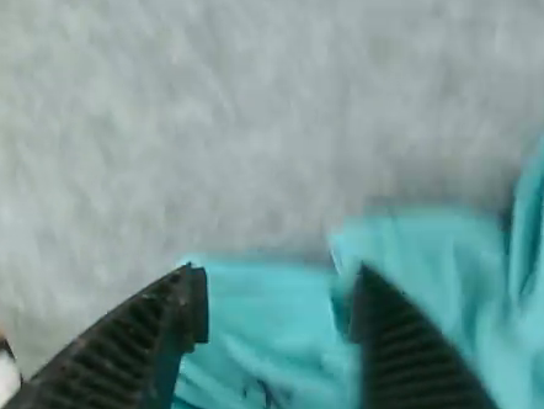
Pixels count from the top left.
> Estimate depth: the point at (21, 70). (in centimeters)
~16 cm.
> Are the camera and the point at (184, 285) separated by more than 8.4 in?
No.
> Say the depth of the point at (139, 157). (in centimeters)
~17 cm.
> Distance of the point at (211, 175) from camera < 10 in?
Yes.
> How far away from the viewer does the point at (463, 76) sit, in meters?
~0.15 m.
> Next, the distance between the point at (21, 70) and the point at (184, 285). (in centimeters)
~9 cm.
